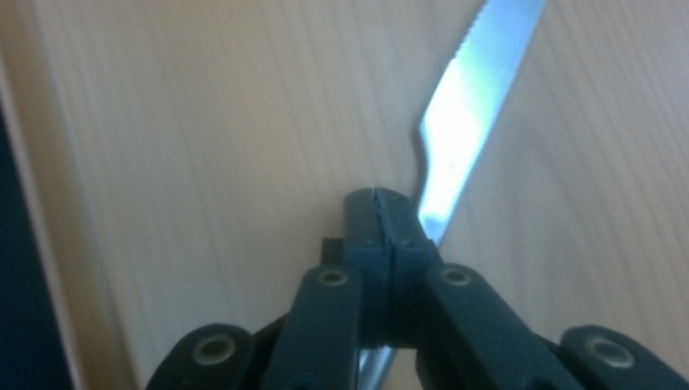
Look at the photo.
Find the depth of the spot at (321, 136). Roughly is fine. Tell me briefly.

From the lens, the spot at (321, 136) is about 12 cm away.

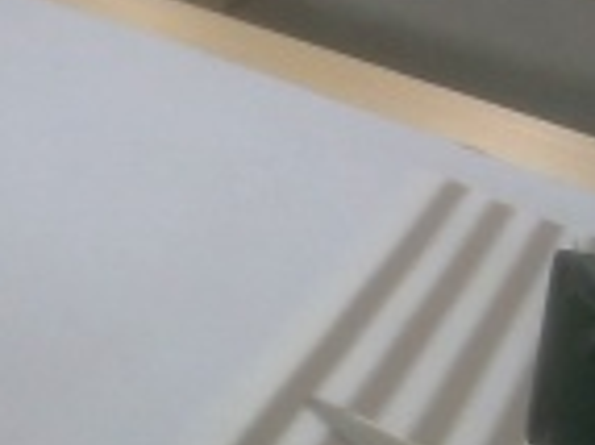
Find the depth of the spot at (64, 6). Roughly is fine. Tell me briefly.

From the lens, the spot at (64, 6) is about 56 cm away.

